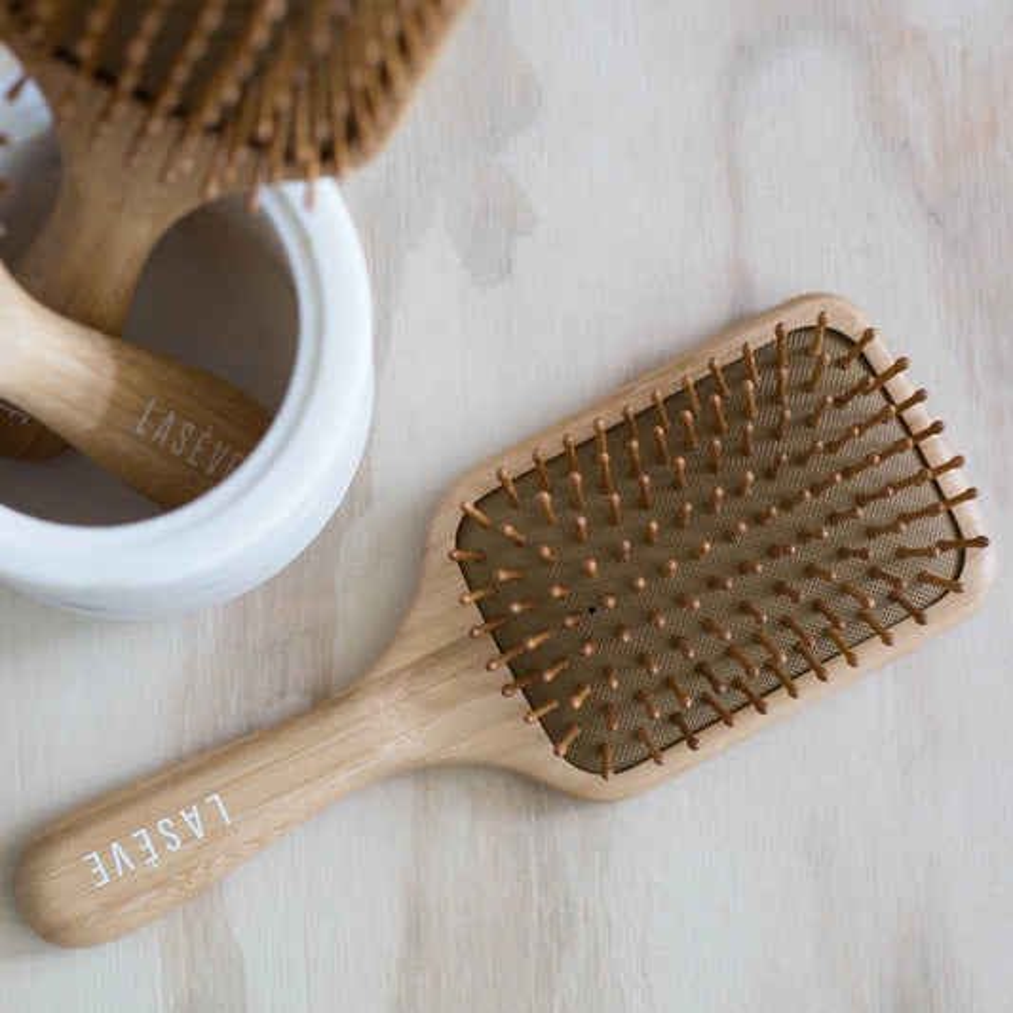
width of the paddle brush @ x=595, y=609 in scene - 8 cm.
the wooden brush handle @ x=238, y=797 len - 12 cm.
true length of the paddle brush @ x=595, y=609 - 24 cm.
